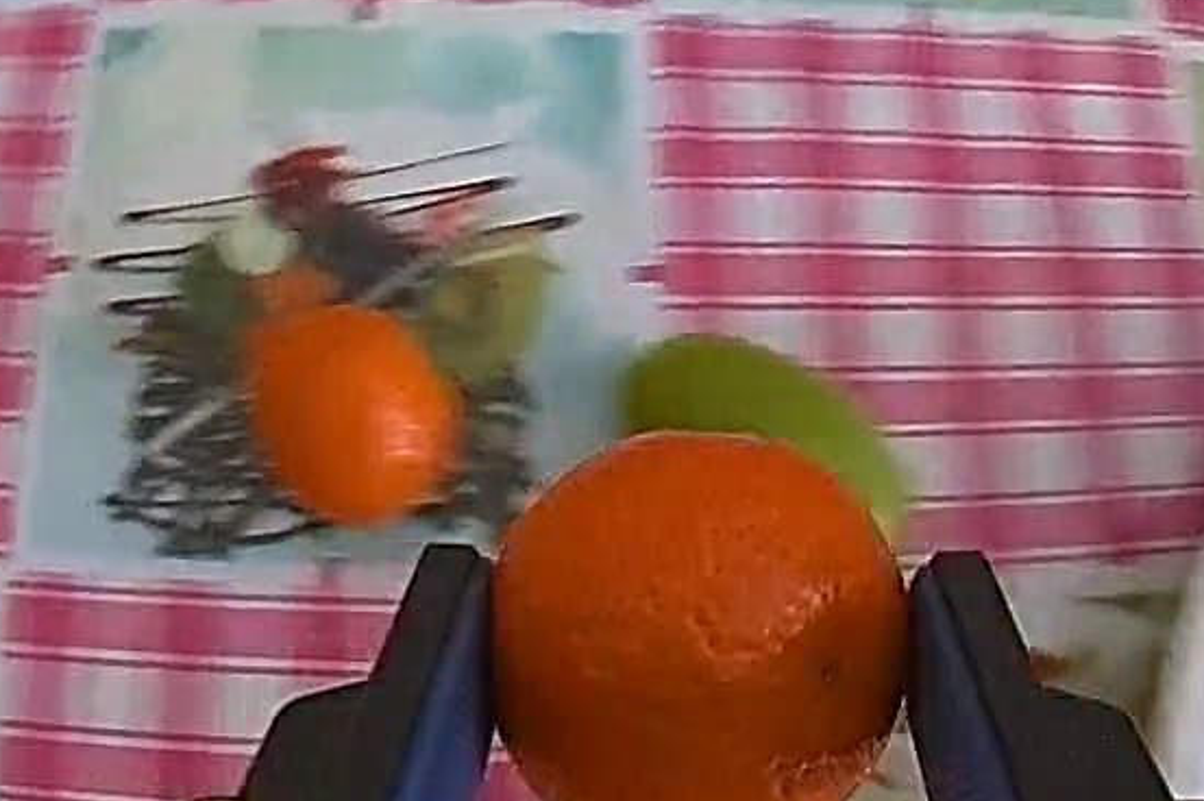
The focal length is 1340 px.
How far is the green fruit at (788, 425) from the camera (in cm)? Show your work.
Real size ≈ 5.0 cm
Edges: (631, 362), (900, 471)
Apparent size = √((900 - 631)² + (471 - 362)²) = 290 px
Depth = focal length · real size / apparent size = 1340 · 5.0 / 290 = 23.1 cm
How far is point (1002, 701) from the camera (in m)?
0.097
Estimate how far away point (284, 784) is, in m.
0.087
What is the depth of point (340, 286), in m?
0.258
